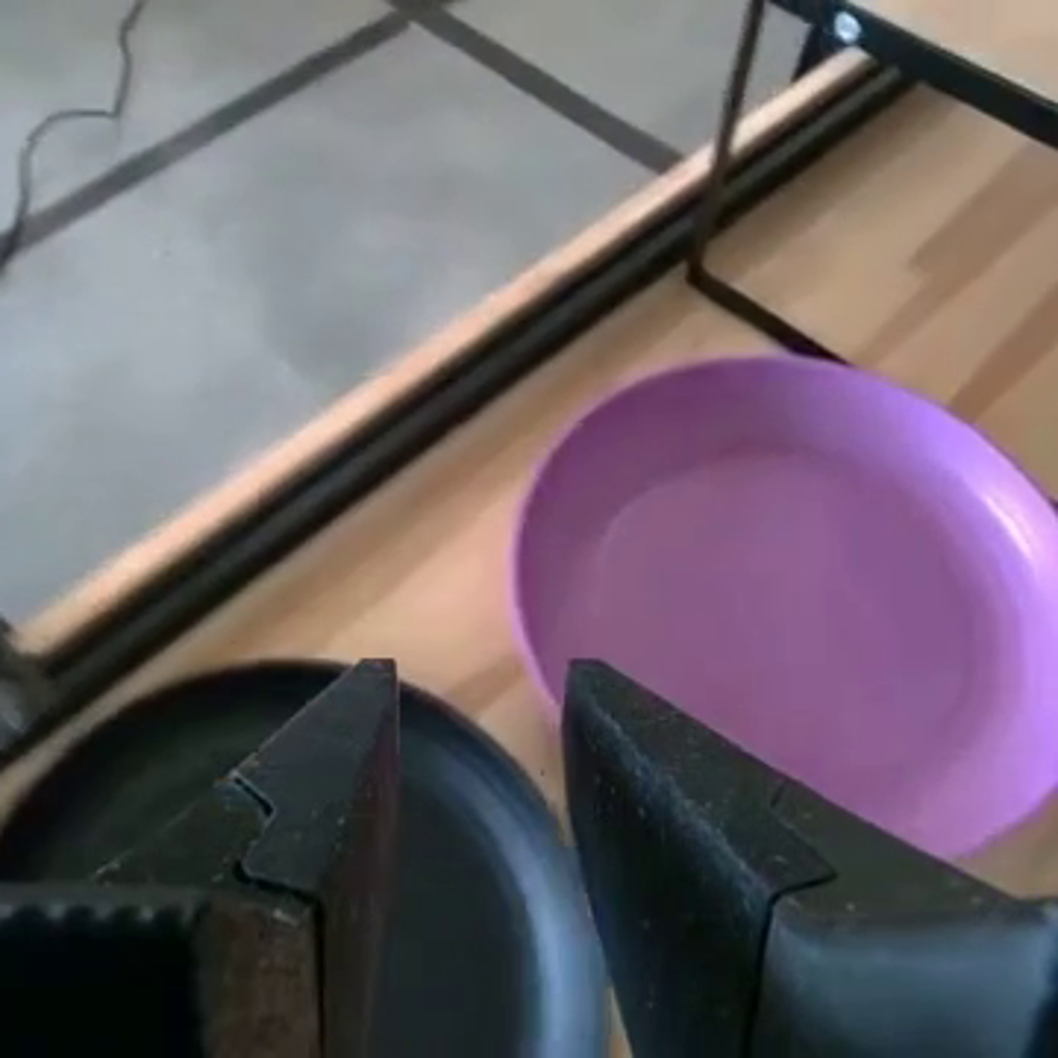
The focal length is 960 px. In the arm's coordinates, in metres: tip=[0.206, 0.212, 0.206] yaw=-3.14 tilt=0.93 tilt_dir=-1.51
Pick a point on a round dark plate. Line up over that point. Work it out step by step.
Round dark plate: at (495, 985)
Where the gripper would land: (499, 983)
Gap right in the image ~ -0.001 m
Gap up in the image ~ 0.000 m
Image right, in the arm's axes = (cos(yaw), sin(yaw)) = (cos(-3.14), sin(-3.14)) = (-1.000, -0.002)
Image up, in the arm's axes = (-sin(yaw), cos(yaw)) = (0.002, -1.000)
Move = gap right * image right + gap up * image up = -0.001 * (-1.000, -0.002) + 0.000 * (0.002, -1.000) = (0.001, 0.000) m
New position = tip + move = (0.206, 0.212) + (0.001, 0.000) = (0.207, 0.212) m
Distance to move = sqrt(0.001**2 + 0.000**2) = 0.001 m
Already lined up (within 0.02 m)? 0.001 < 0.02, so yes
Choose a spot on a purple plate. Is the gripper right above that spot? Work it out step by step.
Purple plate: at (794, 548)
Where the gripper would land: (499, 983)
Gap right in the image ~ 0.119 m
Gap up in the image ~ 0.151 m
Image right, in the arm's axes = (cos(yaw), sin(yaw)) = (cos(-3.14), sin(-3.14)) = (-1.000, -0.002)
Image up, in the arm's axes = (-sin(yaw), cos(yaw)) = (0.002, -1.000)
Move = gap right * image right + gap up * image up = 0.119 * (-1.000, -0.002) + 0.151 * (0.002, -1.000) = (-0.119, -0.151) m
New position = tip + move = (0.206, 0.212) + (-0.119, -0.151) = (0.087, 0.061) m
Distance to move = sqrt((-0.119)**2 + (-0.151)**2) = 0.192 m
Lined up (within 0.02 m)? 0.192 >= 0.02, so no
